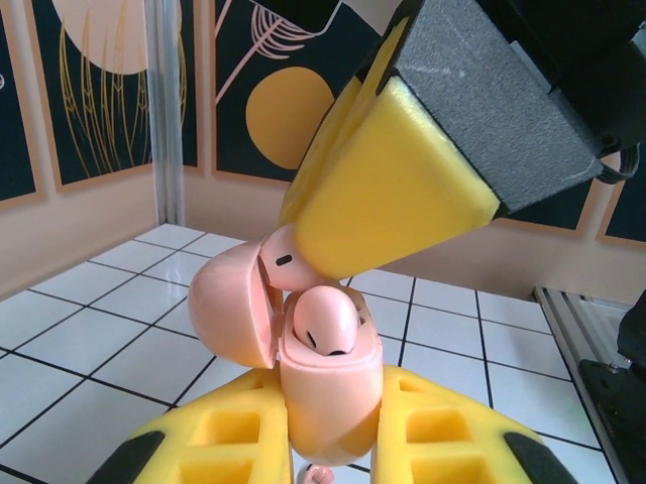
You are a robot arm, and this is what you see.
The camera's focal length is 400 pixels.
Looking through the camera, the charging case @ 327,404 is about 74 mm away.
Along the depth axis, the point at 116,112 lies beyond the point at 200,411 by 609 mm.
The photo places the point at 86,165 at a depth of 643 mm.
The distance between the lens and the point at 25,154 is 545 mm.
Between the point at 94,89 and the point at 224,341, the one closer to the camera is the point at 224,341.
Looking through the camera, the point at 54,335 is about 455 mm away.
